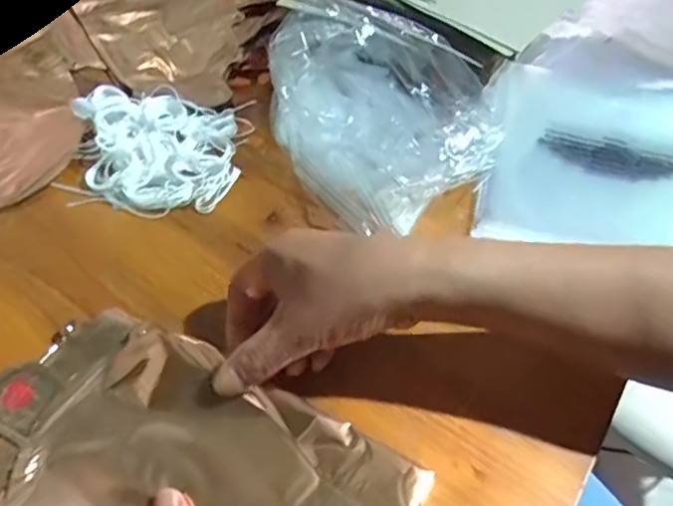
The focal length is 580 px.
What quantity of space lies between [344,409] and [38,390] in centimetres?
16.8

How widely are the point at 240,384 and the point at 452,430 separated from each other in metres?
0.122

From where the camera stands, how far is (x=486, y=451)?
32.3 centimetres

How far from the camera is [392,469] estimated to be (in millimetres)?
304

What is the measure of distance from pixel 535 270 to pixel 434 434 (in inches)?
4.40

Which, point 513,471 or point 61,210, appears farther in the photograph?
point 61,210

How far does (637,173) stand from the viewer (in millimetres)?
462

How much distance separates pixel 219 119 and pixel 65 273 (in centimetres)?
16.8

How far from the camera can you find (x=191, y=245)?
40.1cm

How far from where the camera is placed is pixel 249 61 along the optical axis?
526 millimetres

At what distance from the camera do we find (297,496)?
29.7 cm

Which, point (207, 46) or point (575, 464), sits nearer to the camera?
point (575, 464)

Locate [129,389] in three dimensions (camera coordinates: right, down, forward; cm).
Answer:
(-11.2, 7.4, 31.7)

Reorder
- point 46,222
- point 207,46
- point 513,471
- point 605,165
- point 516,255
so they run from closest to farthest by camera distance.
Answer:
point 516,255 → point 513,471 → point 46,222 → point 605,165 → point 207,46

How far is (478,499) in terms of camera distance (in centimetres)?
30.6

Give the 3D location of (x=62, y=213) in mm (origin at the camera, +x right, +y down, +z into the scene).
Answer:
(-192, -28, 408)

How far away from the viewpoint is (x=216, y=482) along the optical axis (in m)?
0.302

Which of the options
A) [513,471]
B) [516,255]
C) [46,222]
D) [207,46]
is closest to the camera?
[516,255]

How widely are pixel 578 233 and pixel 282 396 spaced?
0.332 m

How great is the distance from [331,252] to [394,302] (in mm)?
42

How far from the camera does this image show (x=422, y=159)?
0.389 meters

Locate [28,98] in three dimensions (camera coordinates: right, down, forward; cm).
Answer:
(-25.0, -12.6, 47.3)
